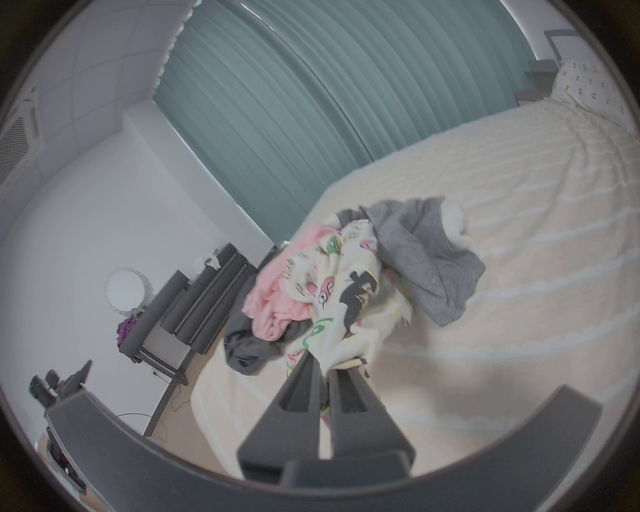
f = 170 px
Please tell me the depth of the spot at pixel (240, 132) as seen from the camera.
Depth: 138.7 cm.
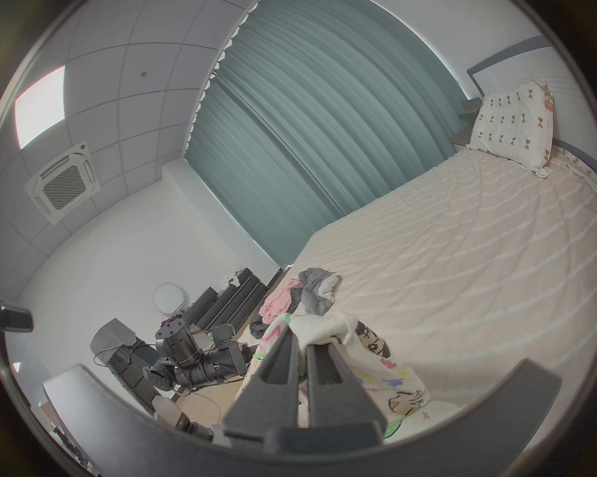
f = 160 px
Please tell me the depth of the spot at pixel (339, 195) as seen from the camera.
Depth: 170.0 cm.
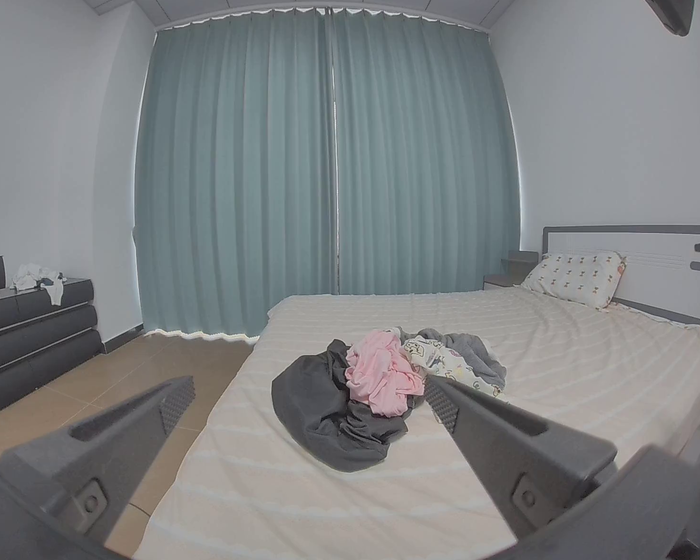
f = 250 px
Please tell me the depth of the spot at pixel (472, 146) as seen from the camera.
Depth: 182.7 cm.
